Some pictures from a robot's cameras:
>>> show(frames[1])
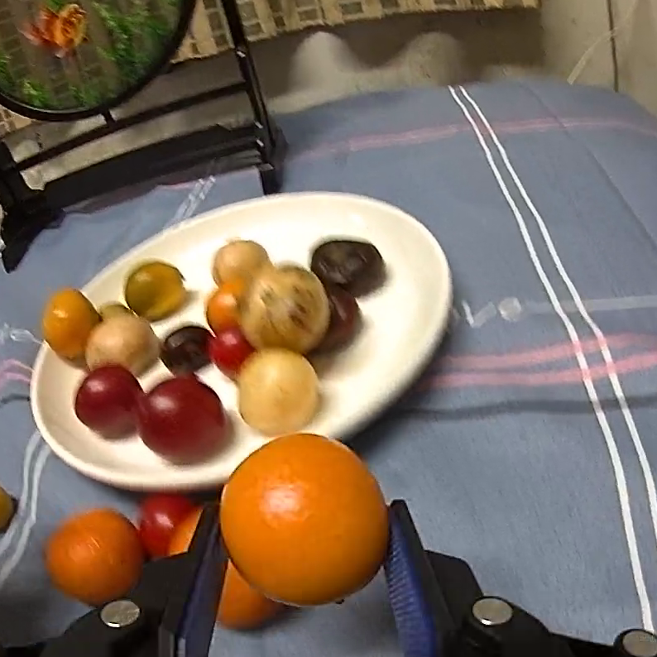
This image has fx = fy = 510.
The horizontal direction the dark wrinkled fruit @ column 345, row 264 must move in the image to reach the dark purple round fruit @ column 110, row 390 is left.
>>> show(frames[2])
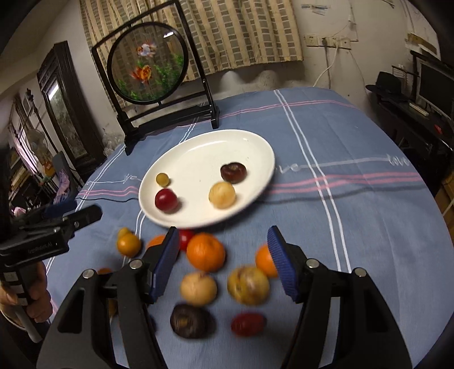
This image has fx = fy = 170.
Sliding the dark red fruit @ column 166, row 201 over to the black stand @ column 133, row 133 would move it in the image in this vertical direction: up.
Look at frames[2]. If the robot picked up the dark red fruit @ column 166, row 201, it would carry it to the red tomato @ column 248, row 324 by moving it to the right in the frame.
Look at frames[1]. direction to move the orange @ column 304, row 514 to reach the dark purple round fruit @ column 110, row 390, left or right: left
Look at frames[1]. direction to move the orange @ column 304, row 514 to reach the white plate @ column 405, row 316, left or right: right
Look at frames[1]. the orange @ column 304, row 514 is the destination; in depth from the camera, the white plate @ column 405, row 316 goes closer
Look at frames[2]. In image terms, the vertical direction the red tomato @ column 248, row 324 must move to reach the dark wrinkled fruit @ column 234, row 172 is up.
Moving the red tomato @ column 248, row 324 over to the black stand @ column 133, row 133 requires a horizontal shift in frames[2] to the left.
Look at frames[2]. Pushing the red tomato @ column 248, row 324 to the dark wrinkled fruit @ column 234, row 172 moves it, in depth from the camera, farther
